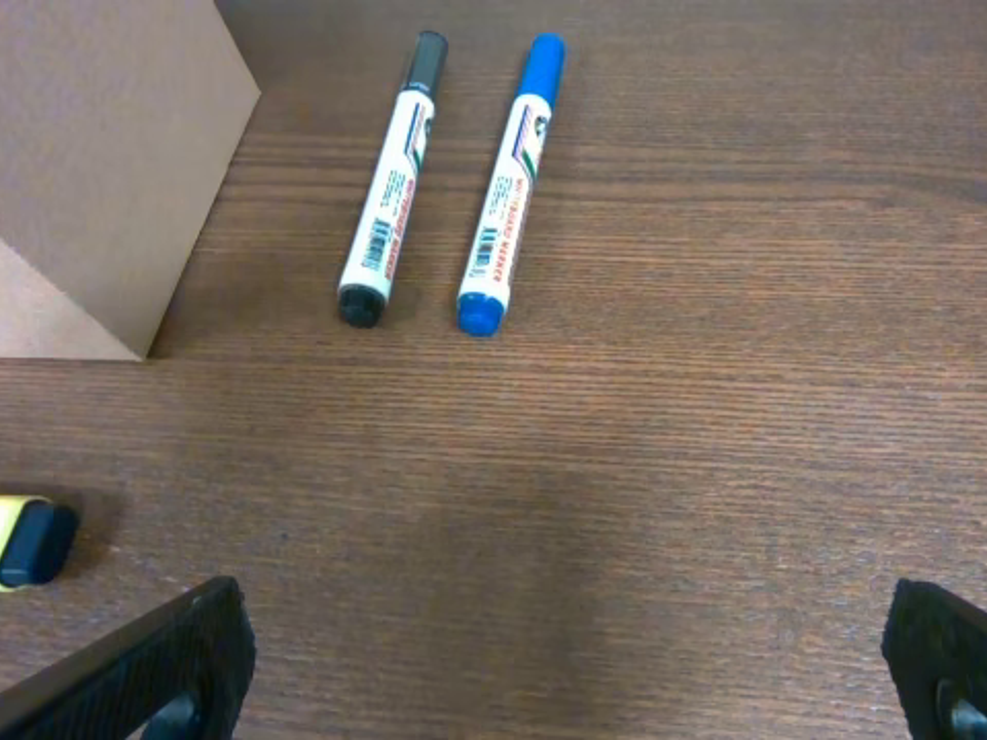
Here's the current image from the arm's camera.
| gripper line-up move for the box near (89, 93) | left: 14 cm, up: 6 cm |
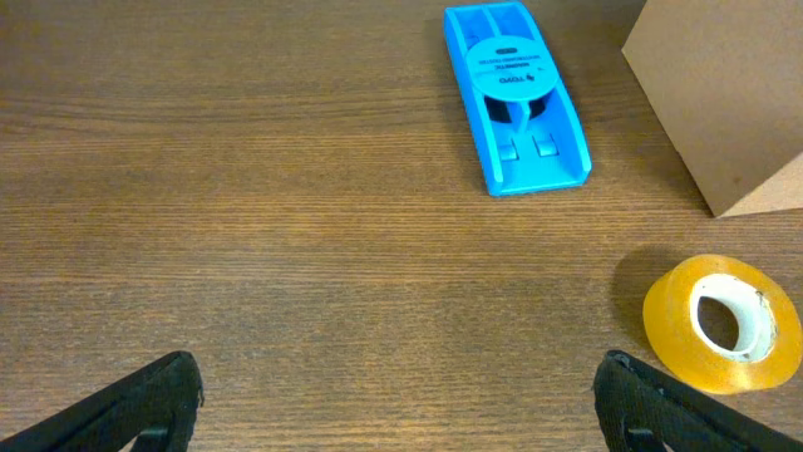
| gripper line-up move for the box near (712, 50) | right: 15 cm, up: 6 cm |
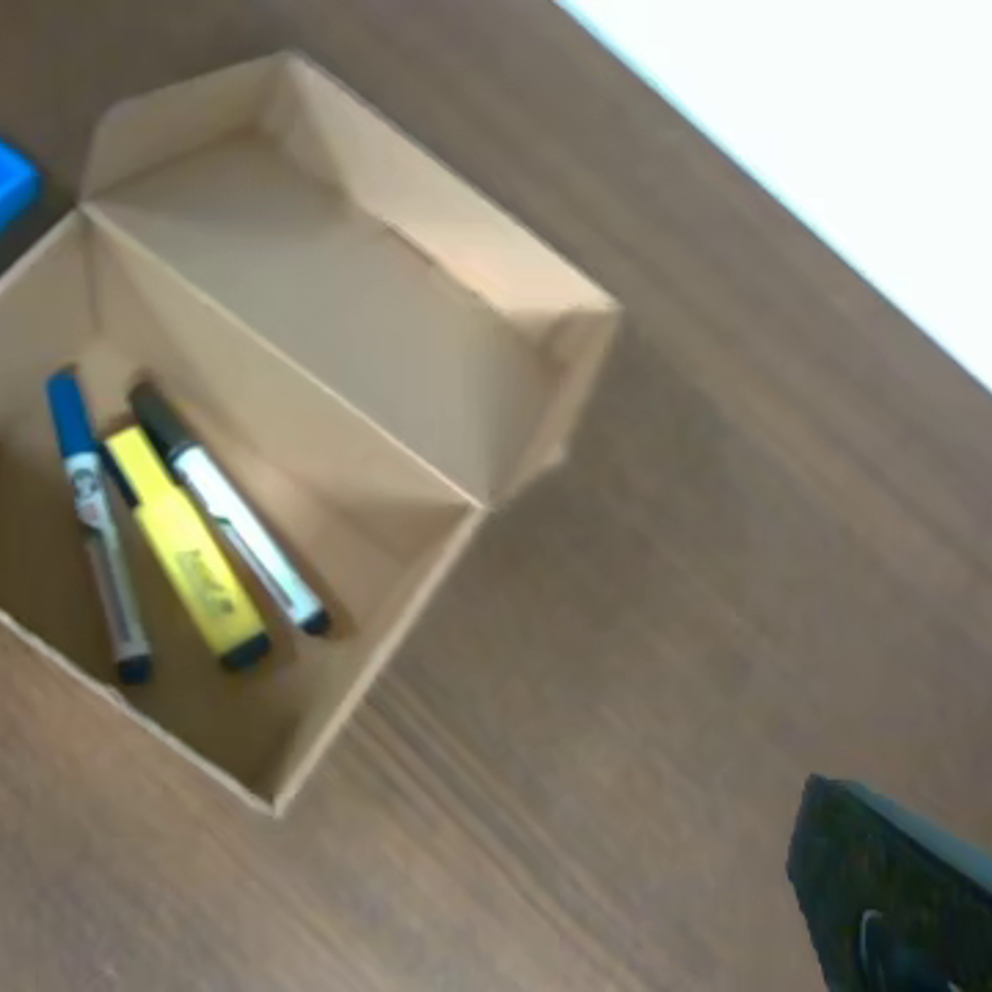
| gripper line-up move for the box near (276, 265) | left: 4 cm, up: 0 cm |
